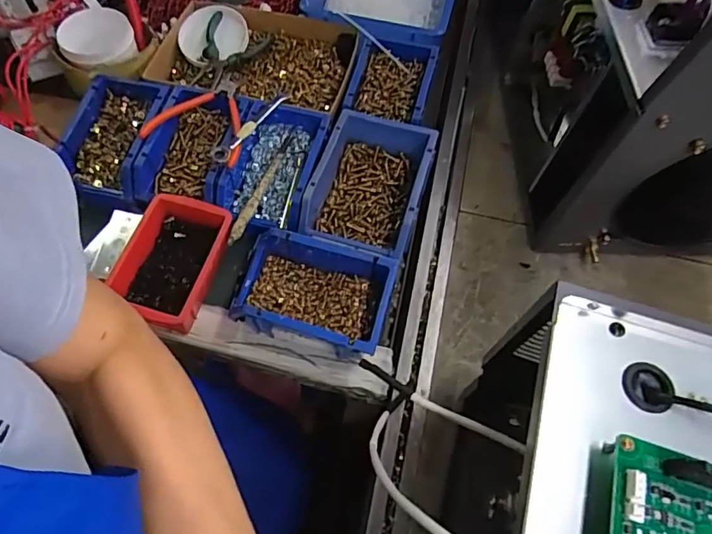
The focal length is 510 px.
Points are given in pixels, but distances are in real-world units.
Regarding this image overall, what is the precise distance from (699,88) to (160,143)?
1.768 ft

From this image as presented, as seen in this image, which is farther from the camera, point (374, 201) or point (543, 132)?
point (543, 132)

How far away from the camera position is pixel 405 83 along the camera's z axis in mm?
681

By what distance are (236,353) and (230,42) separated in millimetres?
463

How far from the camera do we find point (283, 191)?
614 mm

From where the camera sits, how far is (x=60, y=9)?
0.678 m

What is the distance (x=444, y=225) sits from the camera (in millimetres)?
679

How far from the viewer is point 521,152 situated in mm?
719

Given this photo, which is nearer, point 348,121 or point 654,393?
point 654,393

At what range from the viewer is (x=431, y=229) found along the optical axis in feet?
2.213

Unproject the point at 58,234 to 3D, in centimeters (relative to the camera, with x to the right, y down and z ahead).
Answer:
(-14.9, -1.6, 24.3)

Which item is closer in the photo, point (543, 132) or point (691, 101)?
point (691, 101)

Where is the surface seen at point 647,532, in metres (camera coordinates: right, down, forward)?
(0.147, 0.135, 0.280)

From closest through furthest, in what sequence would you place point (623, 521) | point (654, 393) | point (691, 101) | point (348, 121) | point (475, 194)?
point (623, 521), point (654, 393), point (691, 101), point (348, 121), point (475, 194)

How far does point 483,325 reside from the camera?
609 millimetres

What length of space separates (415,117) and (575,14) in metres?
0.202

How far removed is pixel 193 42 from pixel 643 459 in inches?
30.13

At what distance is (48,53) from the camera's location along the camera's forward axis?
0.658m

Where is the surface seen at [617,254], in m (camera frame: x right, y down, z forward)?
(0.316, -0.017, 0.653)

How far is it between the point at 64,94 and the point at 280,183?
0.373m

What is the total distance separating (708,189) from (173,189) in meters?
0.574

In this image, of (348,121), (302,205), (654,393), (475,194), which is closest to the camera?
(654,393)

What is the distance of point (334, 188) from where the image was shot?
629 millimetres
